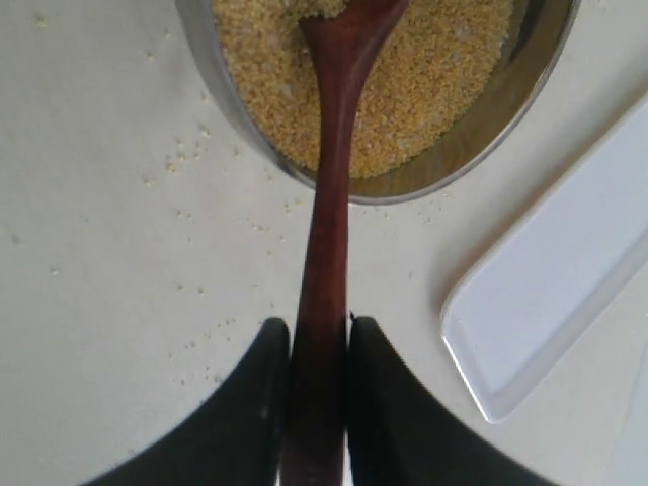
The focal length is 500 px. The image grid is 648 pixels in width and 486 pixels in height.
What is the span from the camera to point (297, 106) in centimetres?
15.0

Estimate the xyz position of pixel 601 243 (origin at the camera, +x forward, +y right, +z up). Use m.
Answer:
(0.424, 0.236, -0.018)

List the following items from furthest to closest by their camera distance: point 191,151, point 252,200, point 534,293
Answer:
point 534,293
point 252,200
point 191,151

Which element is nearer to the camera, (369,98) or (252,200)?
(369,98)

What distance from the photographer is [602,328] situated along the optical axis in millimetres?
508

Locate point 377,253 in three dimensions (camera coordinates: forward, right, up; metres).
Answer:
(0.269, 0.030, -0.017)

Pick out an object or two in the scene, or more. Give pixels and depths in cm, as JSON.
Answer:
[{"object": "pale tabletop", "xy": [102, 254], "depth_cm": 18.3}, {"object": "wooden spoon", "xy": [329, 182], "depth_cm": 11.3}, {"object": "metal bowl", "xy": [476, 152], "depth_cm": 17.8}, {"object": "white tray", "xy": [567, 294], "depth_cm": 42.7}, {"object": "millet", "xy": [435, 82], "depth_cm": 17.9}]

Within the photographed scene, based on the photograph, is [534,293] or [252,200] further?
[534,293]

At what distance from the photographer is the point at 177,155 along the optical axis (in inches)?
7.26

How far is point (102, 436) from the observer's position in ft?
0.709

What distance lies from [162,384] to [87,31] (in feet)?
0.484

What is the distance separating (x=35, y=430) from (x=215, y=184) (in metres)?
0.119

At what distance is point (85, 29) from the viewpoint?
15.2cm

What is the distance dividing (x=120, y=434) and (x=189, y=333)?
5.4 centimetres

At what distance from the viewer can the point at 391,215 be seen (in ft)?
0.865

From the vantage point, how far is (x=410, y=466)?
6.3 cm

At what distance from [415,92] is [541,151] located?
177 millimetres

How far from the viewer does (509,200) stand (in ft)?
1.054
